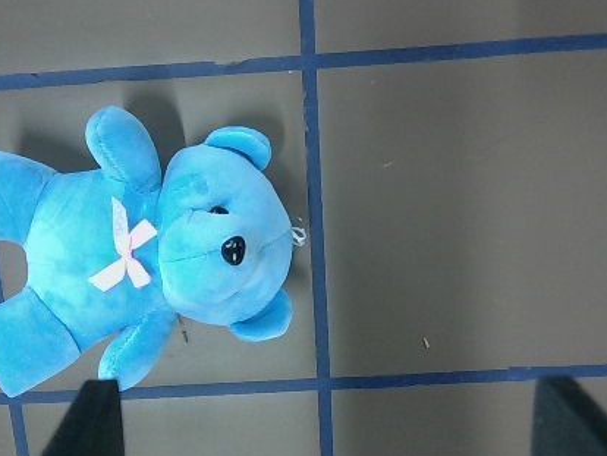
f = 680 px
| camera range to the spot at pixel column 258, row 38 | 0.458 m |
| the spot at pixel column 518, row 254 depth (from camera) | 0.487 m |
| viewer distance to the pale pink bow | 0.419 m |
